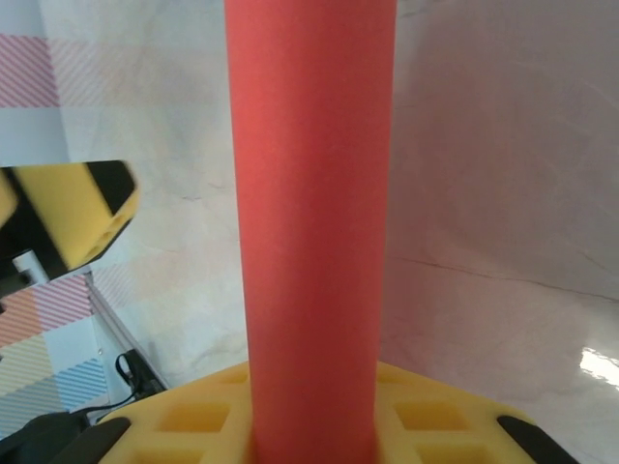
Which is farther away in this picture, the spot at <193, 333> or the spot at <492, 222>? Tell me briefly.
Answer: The spot at <193, 333>, I'd say.
Say the depth of the spot at <149, 81>. [meters] Tell me briefly.
Answer: Maybe 0.266 metres.
Depth estimate for the spot at <523, 178>, please. [meters] Tell me briefly.
Answer: Approximately 0.103 metres.
Which sits further from the lens, the spot at <56, 201> or the spot at <489, 355>? Answer in a sentence.
Answer: The spot at <56, 201> is the more distant one.
what is distance of the spot at <100, 123> to the camera
[meters] Answer in a sentence.
Answer: It's roughly 0.376 metres from the lens.
